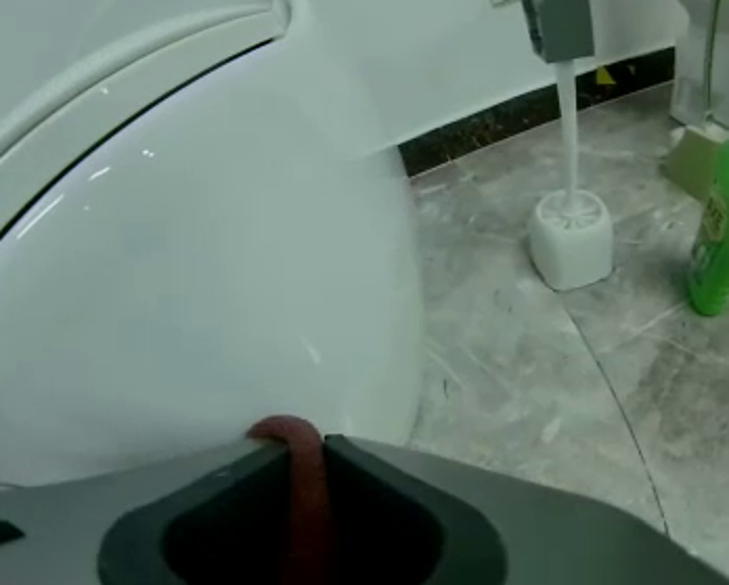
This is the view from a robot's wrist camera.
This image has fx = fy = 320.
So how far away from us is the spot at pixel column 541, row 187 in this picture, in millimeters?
572 mm.
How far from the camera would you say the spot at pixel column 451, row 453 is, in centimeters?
35.1 cm.
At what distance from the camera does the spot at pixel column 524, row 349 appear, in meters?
0.398 m.
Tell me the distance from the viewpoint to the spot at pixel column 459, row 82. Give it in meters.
0.634 m.
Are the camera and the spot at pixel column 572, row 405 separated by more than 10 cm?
Yes.
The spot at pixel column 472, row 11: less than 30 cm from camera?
No.
